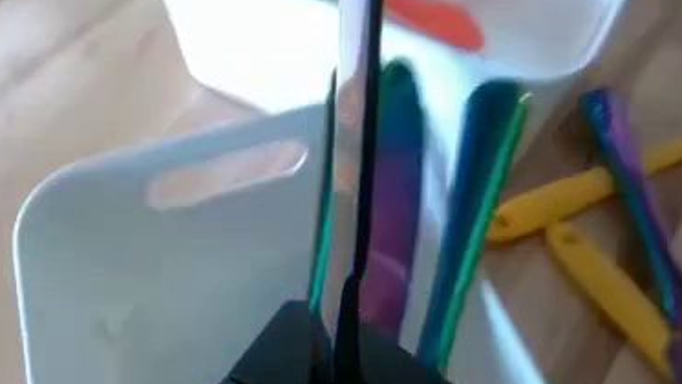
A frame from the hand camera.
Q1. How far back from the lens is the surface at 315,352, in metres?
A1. Approximately 0.084 metres

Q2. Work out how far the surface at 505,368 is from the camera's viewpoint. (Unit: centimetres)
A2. Approximately 23.6 centimetres

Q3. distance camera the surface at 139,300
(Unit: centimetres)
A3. Approximately 23.6 centimetres

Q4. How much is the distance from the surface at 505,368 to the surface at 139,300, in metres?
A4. Approximately 0.148 metres

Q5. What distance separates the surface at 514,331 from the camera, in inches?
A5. Approximately 9.6 inches

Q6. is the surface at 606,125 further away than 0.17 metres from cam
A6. Yes

